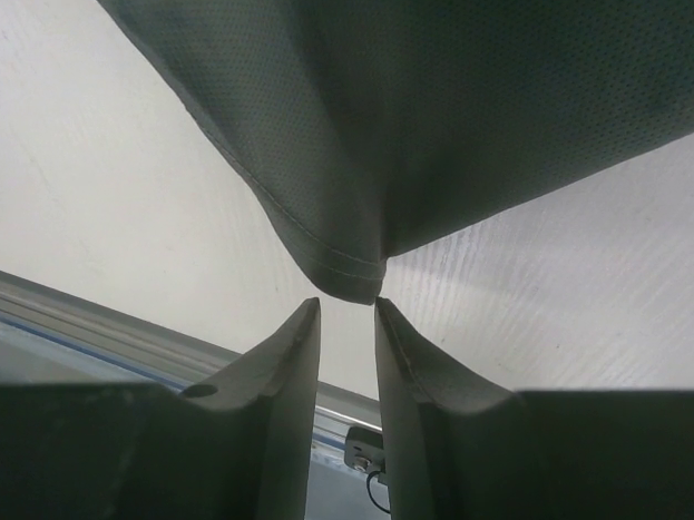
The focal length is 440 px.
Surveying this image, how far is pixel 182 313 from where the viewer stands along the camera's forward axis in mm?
266

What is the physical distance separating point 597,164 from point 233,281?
166 mm

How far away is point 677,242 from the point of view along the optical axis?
120 millimetres

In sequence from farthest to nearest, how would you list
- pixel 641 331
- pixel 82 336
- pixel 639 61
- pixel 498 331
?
pixel 82 336 → pixel 498 331 → pixel 641 331 → pixel 639 61

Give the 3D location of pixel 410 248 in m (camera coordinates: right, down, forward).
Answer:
(0.022, -0.004, 0.149)

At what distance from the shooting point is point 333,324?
21.3 centimetres

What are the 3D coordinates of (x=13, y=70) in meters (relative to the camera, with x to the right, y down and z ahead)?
(-0.126, -0.071, 0.163)

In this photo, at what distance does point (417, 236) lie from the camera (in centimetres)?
14.2

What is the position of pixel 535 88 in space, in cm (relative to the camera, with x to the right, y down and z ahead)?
(4.2, -3.9, 9.7)

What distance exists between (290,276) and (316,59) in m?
0.11

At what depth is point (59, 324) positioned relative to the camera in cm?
36.6

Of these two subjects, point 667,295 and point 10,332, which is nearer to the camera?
point 667,295

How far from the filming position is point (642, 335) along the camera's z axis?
0.15m

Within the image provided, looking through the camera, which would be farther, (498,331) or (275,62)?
(498,331)

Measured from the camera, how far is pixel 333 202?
0.400 ft

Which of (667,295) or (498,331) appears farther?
(498,331)

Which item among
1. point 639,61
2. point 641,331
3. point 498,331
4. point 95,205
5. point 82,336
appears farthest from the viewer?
point 82,336

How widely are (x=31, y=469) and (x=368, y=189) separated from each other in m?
0.10

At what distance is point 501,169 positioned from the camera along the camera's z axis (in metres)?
0.11

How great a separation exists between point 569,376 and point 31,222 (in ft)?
0.96

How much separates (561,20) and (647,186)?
5.2cm

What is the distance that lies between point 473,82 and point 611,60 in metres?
0.03

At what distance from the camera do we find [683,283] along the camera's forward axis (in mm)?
129
